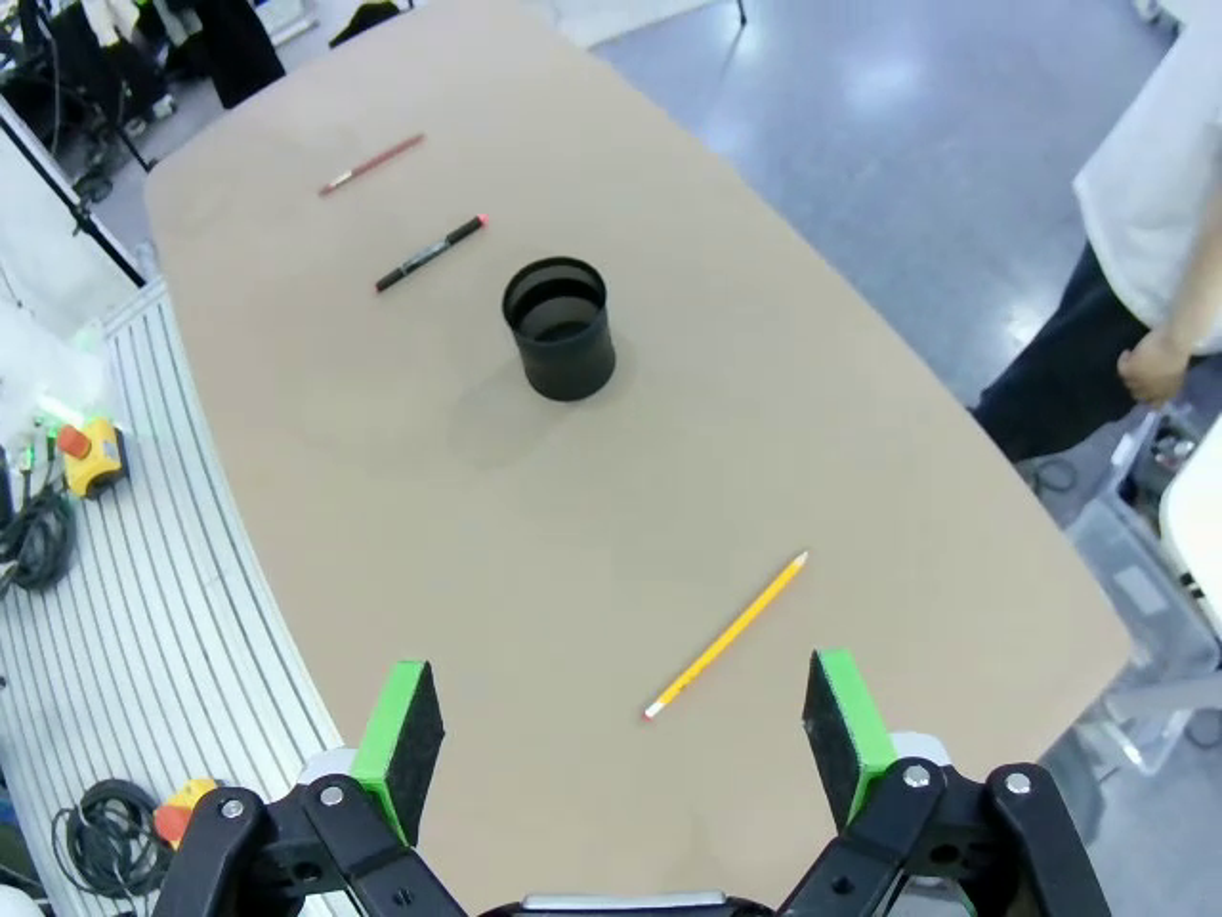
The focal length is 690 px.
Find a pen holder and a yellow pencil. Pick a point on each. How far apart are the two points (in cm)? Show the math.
Pen holder: at (554, 306), depth ≈ 58.5 cm
Yellow pencil: at (795, 564), depth ≈ 52.9 cm
Offset in the image plane ≈ 29.0 cm
Depth offset = 58.5 - 52.9 = 5.6 cm
Distance = sqrt(offset in the image plane^2 + depth offset^2) = sqrt(29.0^2 + 5.6^2) = 29.5 cm
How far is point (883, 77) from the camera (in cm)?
202.9
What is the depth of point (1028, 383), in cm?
102.6
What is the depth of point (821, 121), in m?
1.96
